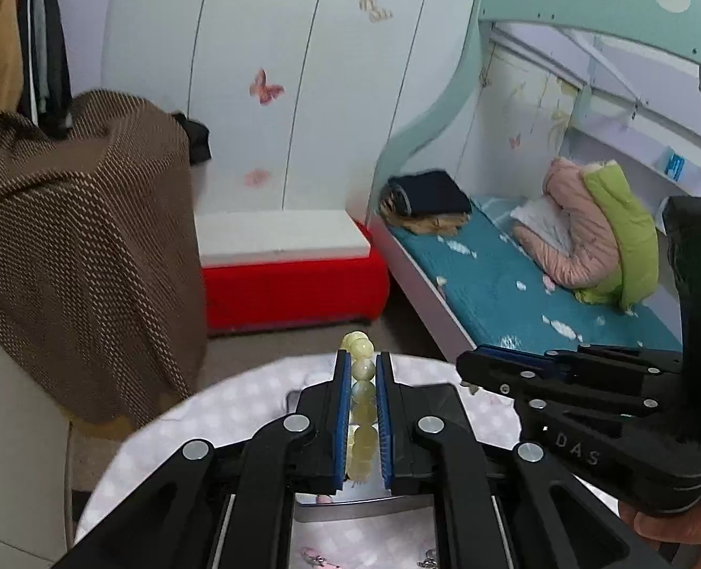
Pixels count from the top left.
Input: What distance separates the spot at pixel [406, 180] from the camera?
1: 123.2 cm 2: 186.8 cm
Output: 1
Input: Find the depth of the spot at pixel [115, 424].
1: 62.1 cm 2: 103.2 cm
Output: 1
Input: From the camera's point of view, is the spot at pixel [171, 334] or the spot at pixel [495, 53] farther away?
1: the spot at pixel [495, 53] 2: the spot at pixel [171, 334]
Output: 1
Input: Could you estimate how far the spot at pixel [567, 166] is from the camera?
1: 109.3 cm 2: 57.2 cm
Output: 1
